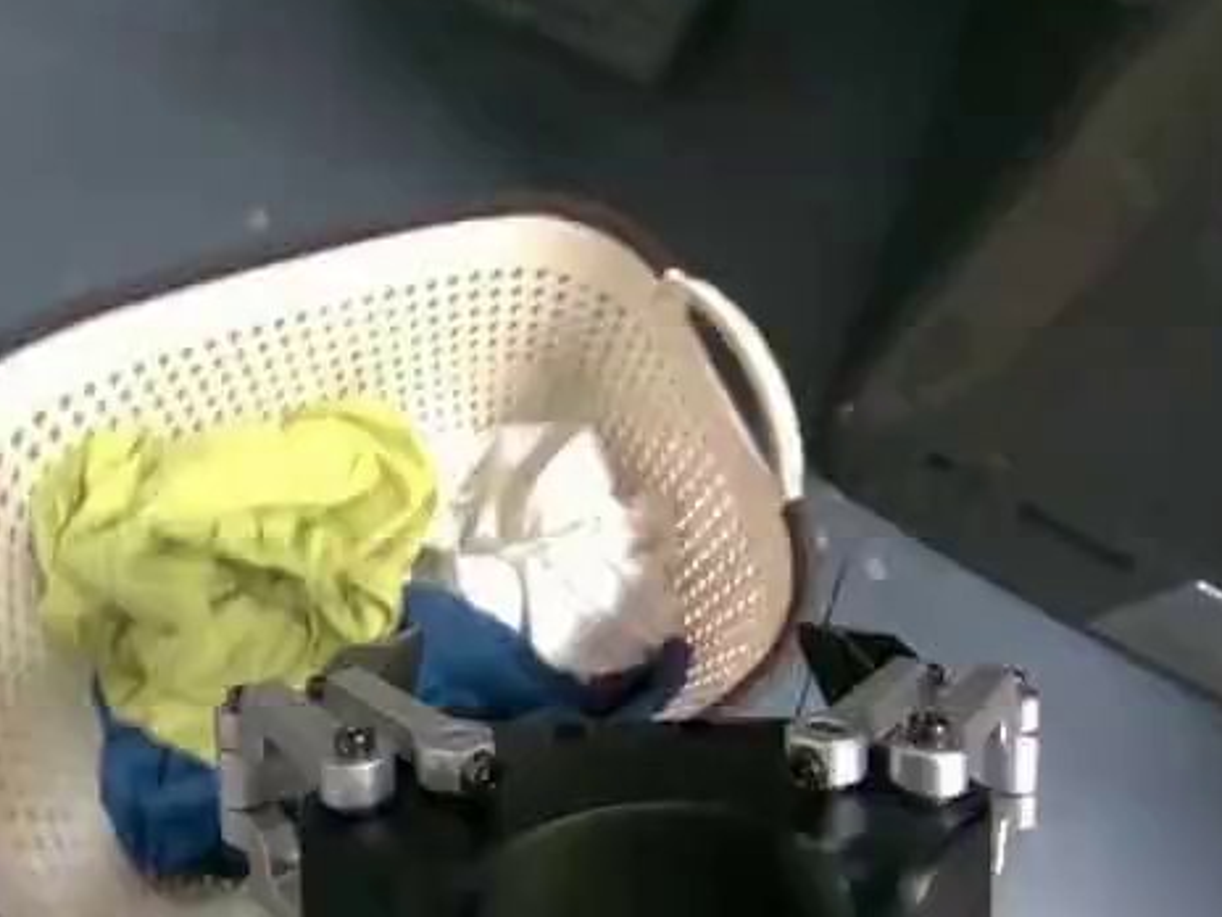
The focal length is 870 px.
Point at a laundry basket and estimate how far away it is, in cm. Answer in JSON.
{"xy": [493, 320], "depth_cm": 53.8}
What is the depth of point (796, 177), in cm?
81.6
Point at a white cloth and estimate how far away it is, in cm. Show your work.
Pixel: (546, 549)
Edges: (430, 550), (670, 550)
Apparent size = 670 − 430 = 240 px
Physical size ≈ 15.0 cm
Distance from the camera = focal length × physical size ÷ apparent size = 870 × 15.0 ÷ 240 = 54.4 cm
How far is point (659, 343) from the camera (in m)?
0.49
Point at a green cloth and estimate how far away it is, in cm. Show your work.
Pixel: (230, 538)
Edges: (40, 609), (411, 562)
Apparent size = √((411 − 40)² + (609 − 562)²) = 374 px
Physical size ≈ 19.9 cm
Distance from the camera = focal length × physical size ÷ apparent size = 870 × 19.9 ÷ 374 = 46.3 cm
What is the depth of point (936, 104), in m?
0.87
